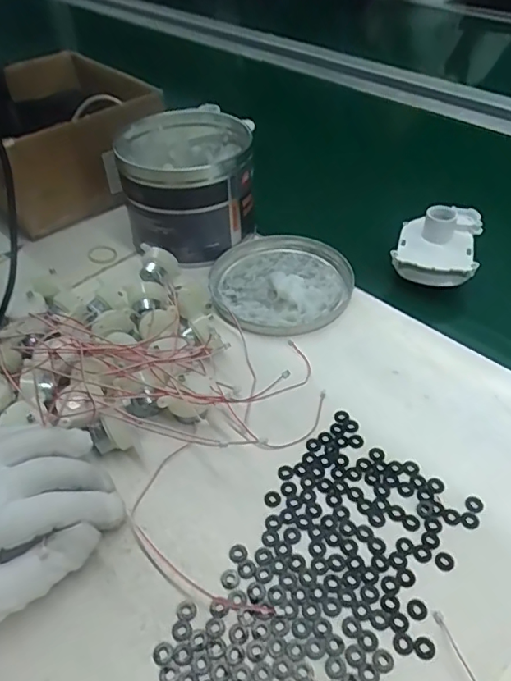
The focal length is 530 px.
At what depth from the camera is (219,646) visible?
0.28 metres

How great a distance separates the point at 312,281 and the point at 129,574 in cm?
29.5

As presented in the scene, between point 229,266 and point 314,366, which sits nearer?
point 314,366

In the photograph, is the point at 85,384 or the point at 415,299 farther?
the point at 415,299

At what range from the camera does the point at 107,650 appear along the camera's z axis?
0.28 meters

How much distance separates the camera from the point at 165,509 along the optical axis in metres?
0.34

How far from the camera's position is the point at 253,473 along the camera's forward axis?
35.4 centimetres

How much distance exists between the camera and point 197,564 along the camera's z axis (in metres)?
0.31

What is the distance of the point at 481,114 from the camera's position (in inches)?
29.76

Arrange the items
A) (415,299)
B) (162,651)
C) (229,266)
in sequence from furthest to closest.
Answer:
(415,299) → (229,266) → (162,651)

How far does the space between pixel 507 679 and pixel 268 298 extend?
1.048 feet

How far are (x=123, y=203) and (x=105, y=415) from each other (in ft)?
1.08

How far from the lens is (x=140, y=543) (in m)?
0.32

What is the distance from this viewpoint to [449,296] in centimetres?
91.3

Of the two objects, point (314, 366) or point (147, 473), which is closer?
point (147, 473)

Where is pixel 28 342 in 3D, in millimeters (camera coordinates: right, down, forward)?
(-173, 2, 405)

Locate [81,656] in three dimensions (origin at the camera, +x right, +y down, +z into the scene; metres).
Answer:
(-0.091, 0.165, 0.277)

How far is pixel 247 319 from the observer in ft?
1.53

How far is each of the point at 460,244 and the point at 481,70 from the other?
1.32m

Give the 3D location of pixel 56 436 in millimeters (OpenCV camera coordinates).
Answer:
(-125, 60, 333)

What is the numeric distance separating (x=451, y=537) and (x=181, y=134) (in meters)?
0.45

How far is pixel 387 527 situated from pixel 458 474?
6.3 centimetres

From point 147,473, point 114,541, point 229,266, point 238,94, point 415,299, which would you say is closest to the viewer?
point 114,541
